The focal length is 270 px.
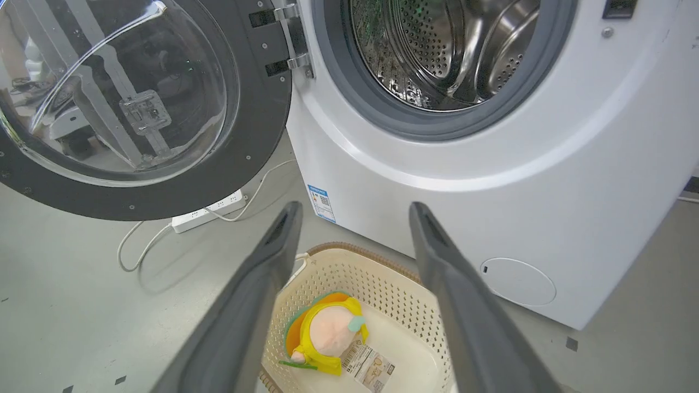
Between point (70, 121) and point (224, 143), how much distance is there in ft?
0.663

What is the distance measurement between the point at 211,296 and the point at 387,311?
437 mm

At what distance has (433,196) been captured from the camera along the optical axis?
45.0cm

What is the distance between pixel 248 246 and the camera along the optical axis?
767 mm

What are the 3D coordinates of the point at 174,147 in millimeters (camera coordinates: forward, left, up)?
(435, 287, 76)

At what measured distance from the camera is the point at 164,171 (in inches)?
15.89

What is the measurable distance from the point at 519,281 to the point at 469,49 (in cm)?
53.3

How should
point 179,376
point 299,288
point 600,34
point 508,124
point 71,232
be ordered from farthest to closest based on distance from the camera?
point 71,232
point 299,288
point 508,124
point 600,34
point 179,376

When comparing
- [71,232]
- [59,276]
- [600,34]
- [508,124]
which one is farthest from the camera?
[71,232]

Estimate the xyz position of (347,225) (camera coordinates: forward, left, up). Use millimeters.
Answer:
(688, 5, -82)

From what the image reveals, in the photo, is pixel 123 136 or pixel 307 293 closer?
pixel 123 136

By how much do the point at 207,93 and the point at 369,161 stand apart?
295 mm

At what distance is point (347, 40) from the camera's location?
45.7 centimetres

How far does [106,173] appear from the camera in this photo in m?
0.369

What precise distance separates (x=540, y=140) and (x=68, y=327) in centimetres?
108.3

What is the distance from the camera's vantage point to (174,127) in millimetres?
422

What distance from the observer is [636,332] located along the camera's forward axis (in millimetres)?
429

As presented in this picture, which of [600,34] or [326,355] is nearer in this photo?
[600,34]

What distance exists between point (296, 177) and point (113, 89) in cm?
68.4

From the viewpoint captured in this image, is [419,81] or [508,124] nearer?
[508,124]

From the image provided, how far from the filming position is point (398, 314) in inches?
19.38

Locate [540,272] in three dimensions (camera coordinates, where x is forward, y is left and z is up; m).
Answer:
(0.403, -0.294, -0.121)

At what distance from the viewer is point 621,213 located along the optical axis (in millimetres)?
290
